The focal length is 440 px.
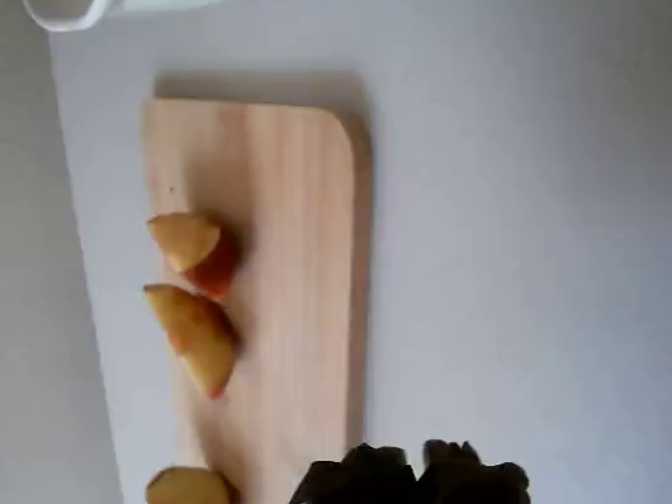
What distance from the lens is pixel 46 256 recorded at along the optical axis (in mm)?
363

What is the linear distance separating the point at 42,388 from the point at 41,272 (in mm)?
104

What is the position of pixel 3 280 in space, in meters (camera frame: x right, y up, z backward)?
(-0.272, -0.023, -0.347)

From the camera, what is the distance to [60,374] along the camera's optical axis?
0.381 meters

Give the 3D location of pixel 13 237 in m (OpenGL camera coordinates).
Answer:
(-0.263, 0.012, -0.348)

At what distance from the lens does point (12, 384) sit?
35.9cm

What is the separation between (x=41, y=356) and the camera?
0.370 meters

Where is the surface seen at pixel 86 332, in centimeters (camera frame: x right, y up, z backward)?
(-22.7, -7.3, -38.8)

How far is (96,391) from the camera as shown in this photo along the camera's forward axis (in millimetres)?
400

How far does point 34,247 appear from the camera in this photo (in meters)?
0.358

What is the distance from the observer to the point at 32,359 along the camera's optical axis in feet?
1.200

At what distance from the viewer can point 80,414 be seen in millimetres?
394

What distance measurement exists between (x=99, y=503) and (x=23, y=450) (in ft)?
0.313

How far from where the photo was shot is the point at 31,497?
37.7 cm
